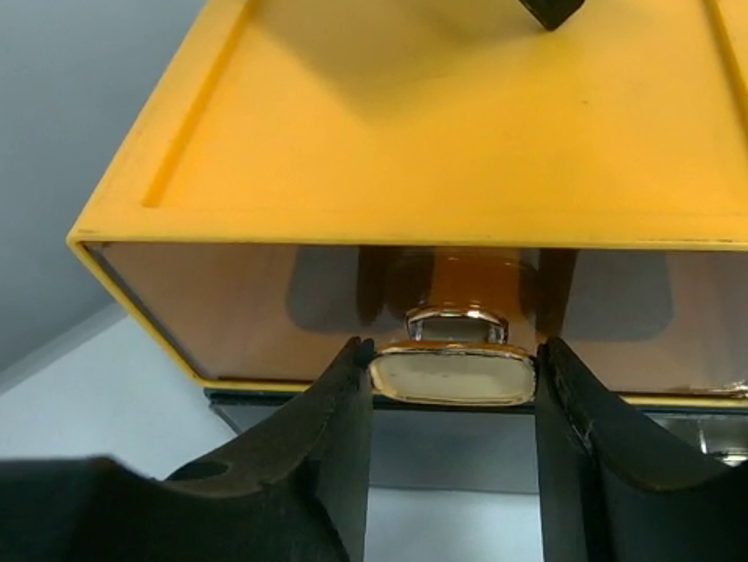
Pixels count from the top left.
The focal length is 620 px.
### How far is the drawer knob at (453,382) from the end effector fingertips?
~1.8 centimetres

